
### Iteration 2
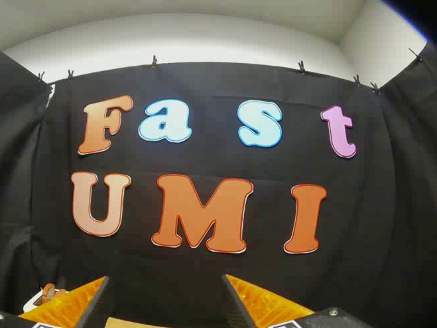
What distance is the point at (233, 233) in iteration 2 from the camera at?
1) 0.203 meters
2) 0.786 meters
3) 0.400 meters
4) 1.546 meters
2)

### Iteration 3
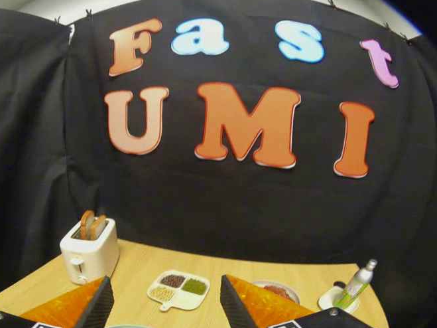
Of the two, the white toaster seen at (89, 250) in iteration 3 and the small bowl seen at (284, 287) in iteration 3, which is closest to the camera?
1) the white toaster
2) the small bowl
1)
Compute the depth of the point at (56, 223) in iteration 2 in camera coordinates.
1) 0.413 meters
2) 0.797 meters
2)
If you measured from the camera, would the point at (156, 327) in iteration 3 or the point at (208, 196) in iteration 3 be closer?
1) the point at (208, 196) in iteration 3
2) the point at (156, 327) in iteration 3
2)
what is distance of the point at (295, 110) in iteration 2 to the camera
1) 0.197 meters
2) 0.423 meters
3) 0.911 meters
3)
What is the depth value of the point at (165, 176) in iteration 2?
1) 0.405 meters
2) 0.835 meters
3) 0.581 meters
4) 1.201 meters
2)
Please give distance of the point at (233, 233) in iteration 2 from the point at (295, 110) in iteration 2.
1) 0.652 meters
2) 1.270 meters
1)
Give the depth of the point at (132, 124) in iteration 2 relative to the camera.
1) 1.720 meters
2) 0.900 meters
2)
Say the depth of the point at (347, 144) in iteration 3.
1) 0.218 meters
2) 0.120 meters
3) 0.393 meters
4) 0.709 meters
4)
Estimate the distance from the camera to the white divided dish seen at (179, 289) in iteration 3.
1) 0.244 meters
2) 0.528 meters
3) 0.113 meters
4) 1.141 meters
2)
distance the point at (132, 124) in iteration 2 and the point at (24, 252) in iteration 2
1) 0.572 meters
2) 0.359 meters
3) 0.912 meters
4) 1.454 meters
3)
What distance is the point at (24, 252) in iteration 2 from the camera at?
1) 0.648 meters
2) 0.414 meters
1)
